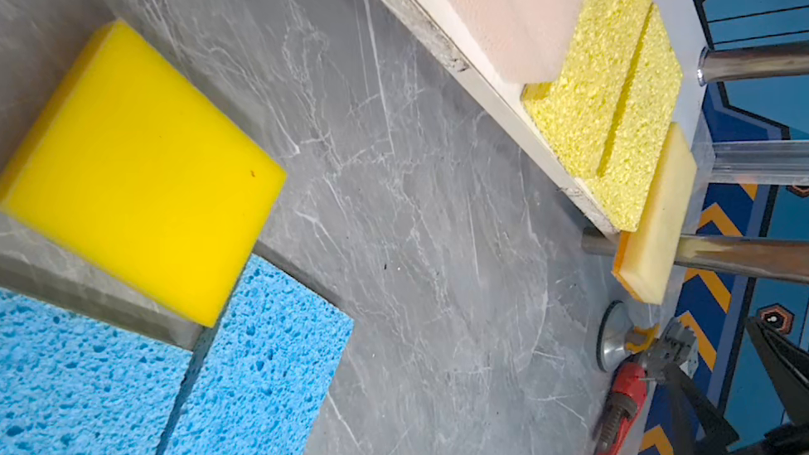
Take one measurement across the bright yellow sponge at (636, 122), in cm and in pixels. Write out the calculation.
True size ≈ 12.7 cm
Opposite edges: (606, 213), (666, 33)
Size in pixels = sqrt((666 - 606)^2 + (213 - 33)^2) = 190 px
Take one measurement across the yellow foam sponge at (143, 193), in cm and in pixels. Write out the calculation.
True size ≈ 6.9 cm
Opposite edges: (97, 264), (206, 98)
Size in pixels = sqrt((206 - 97)^2 + (264 - 98)^2) = 199 px
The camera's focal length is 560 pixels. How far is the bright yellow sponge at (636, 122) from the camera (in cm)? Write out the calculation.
Depth = focal length * true size / size in pixels = 560 * 12.7 / 190 = 37.4 cm
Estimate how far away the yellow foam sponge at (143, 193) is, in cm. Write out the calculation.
Depth = focal length * true size / size in pixels = 560 * 6.9 / 199 = 19.4 cm
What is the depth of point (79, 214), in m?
0.186
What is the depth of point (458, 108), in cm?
36.2
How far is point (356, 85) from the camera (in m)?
0.297
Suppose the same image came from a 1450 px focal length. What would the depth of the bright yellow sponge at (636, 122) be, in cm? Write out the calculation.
Depth = focal length * true size / size in pixels = 1450 * 12.7 / 190 = 96.9 cm
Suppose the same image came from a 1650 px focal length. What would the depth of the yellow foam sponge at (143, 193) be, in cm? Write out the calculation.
Depth = focal length * true size / size in pixels = 1650 * 6.9 / 199 = 57.2 cm
